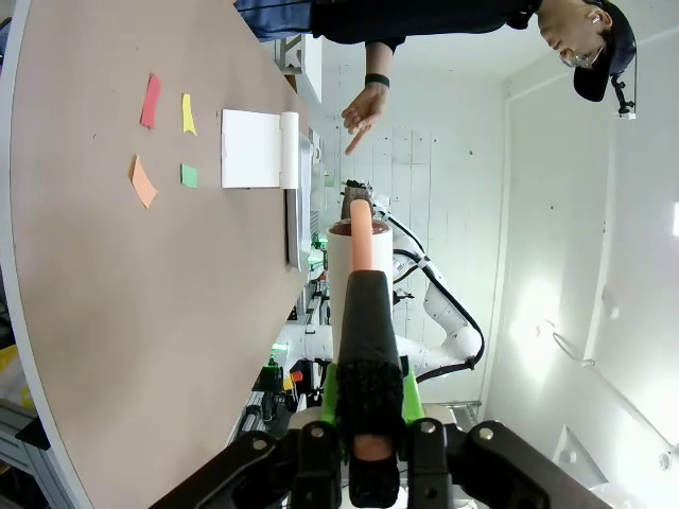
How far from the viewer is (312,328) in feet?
3.986

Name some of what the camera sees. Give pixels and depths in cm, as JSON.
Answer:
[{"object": "roller", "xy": [366, 319], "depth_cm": 13.4}]

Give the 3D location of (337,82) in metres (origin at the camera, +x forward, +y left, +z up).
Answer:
(3.780, 0.013, 1.883)

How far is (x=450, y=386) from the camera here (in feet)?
14.024

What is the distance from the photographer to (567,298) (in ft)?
8.395

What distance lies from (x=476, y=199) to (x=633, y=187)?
215.9 cm

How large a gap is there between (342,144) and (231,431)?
3.692 metres

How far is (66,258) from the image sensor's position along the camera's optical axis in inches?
7.63

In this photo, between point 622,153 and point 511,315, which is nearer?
point 622,153

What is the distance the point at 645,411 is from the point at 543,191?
6.601ft

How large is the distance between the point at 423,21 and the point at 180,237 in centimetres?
62.2

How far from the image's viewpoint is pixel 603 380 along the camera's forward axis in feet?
6.599

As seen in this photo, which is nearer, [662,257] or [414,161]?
[662,257]

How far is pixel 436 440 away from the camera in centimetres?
9.2

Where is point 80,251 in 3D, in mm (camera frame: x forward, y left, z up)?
(207, 165, 5)

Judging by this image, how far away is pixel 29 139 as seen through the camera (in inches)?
5.99

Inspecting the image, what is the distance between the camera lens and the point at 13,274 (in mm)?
150

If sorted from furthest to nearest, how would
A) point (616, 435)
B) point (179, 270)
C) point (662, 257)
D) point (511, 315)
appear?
point (511, 315), point (616, 435), point (662, 257), point (179, 270)
